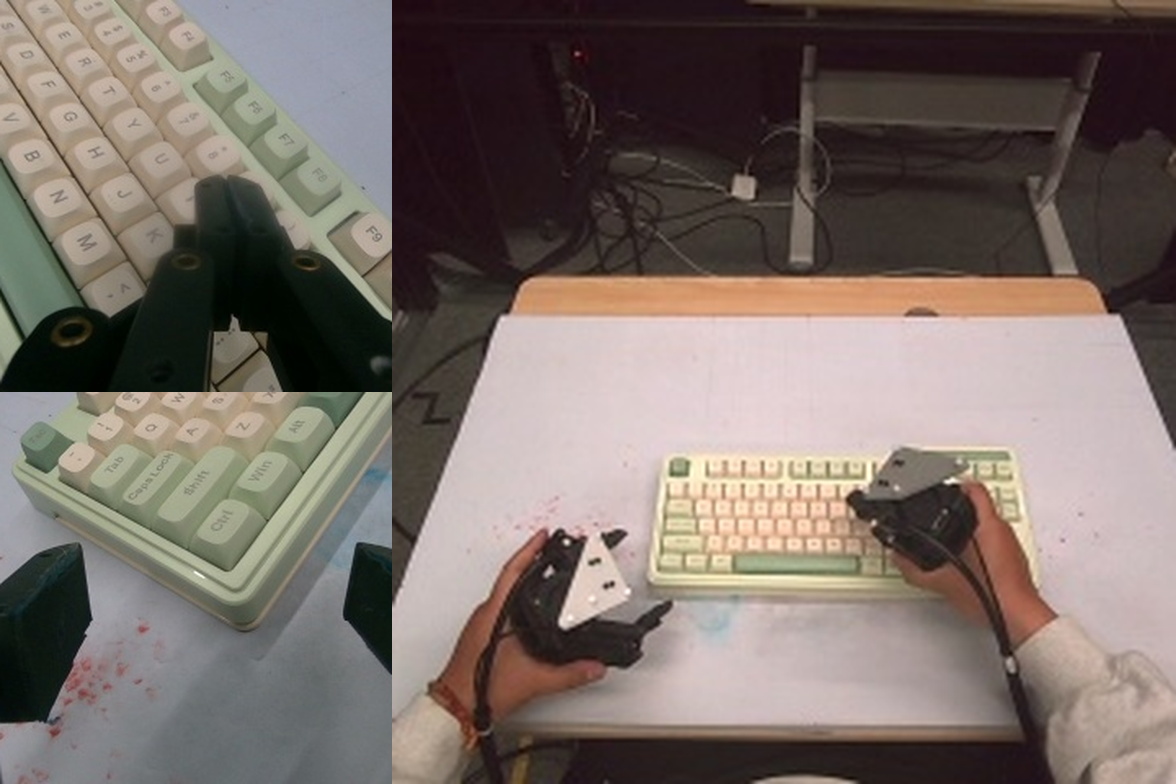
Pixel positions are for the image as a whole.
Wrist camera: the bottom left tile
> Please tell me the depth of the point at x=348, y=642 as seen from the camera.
It's roughly 11.6 centimetres from the lens.
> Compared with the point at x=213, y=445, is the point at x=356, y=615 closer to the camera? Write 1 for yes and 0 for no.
1
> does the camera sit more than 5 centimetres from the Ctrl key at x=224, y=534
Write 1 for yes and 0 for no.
1
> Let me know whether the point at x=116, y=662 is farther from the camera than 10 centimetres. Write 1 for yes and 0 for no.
1
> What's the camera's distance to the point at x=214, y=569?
About 11.8 centimetres from the camera.
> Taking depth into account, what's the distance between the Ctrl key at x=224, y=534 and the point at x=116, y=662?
The distance is about 6.6 centimetres.
